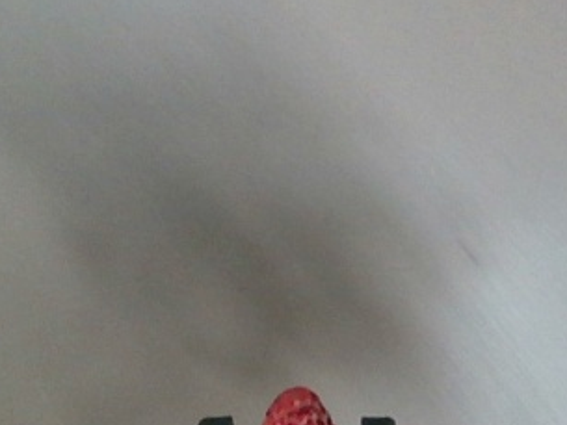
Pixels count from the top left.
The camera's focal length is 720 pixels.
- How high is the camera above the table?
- 23.3 cm
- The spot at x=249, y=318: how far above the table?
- 0.0 cm
